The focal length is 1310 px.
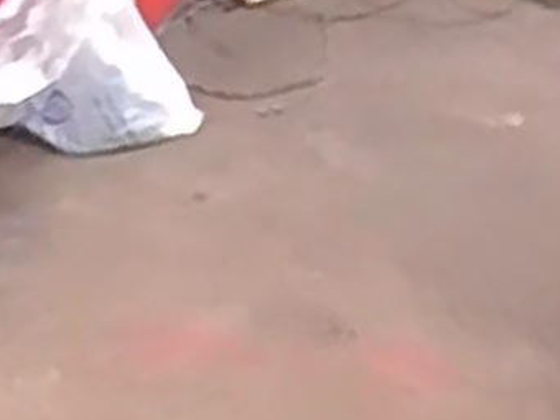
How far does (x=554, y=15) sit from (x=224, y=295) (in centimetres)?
89.5

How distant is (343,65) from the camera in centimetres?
180.4

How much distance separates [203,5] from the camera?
1943 millimetres

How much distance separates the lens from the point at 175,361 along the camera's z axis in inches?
50.57

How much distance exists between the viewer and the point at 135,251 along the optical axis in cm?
141.7

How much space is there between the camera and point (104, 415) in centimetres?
121.9

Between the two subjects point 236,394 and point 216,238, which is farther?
point 216,238

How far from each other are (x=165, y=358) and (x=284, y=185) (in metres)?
0.354

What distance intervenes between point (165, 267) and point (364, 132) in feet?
1.318

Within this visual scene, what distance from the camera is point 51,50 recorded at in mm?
1424

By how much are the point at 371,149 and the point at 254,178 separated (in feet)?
0.590

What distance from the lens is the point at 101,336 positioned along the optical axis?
1.304 meters

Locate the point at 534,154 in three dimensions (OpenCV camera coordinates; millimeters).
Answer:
(319, -71, 1667)

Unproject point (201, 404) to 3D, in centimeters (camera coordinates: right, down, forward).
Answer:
(-7.4, 18.3, 124.3)

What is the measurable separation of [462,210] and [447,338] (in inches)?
8.92

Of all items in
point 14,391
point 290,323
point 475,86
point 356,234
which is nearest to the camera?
point 14,391

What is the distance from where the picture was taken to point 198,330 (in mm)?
1332

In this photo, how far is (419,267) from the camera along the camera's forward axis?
1476mm

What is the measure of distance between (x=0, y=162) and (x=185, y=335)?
1.156 feet

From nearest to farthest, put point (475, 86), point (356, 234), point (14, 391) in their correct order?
point (14, 391), point (356, 234), point (475, 86)

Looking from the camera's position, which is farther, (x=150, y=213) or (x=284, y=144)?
(x=284, y=144)

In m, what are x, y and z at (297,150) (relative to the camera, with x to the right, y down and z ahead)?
(0.022, -0.074, 1.645)

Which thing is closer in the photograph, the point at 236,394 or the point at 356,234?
the point at 236,394
